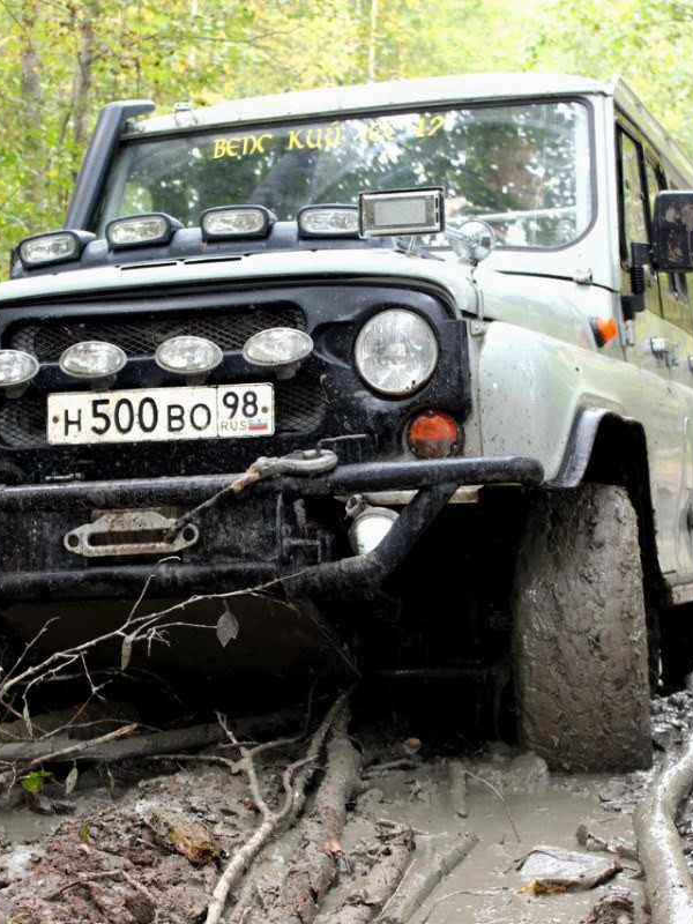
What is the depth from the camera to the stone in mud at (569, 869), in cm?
307.8
